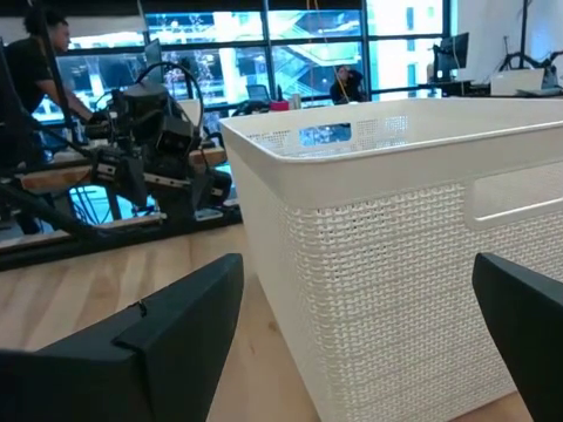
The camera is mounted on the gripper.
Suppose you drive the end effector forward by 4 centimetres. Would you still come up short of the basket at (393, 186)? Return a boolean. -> True
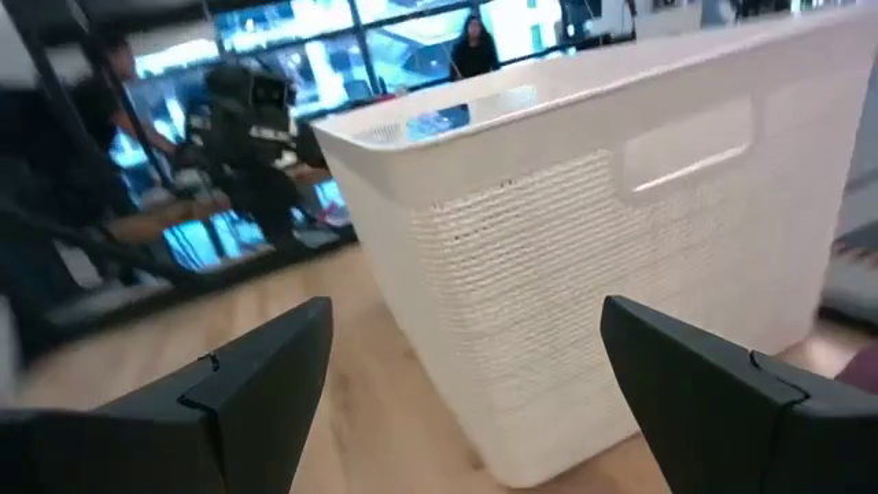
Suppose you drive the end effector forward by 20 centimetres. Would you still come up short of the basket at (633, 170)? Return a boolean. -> False
